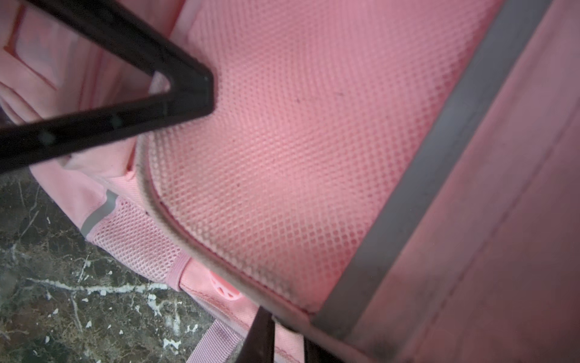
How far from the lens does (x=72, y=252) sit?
8.85 inches

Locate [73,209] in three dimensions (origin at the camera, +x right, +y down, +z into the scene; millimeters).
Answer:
(-163, 15, 154)

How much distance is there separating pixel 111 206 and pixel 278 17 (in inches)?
6.36

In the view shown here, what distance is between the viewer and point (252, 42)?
0.251 feet

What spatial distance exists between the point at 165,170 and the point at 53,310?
0.978 feet

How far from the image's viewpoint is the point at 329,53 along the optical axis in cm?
7.2

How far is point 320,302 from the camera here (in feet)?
0.207

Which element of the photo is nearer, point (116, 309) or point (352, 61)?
point (352, 61)

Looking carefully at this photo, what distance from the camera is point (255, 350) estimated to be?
0.206ft

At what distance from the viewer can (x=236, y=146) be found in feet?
0.245

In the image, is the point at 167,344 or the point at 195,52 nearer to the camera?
the point at 195,52

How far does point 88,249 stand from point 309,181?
0.275 meters

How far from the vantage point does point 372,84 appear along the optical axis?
0.067 m

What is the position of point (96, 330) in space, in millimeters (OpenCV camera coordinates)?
(-195, 135, 206)

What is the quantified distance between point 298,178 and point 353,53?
0.045m

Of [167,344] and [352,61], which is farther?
[167,344]

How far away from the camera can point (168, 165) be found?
0.076m
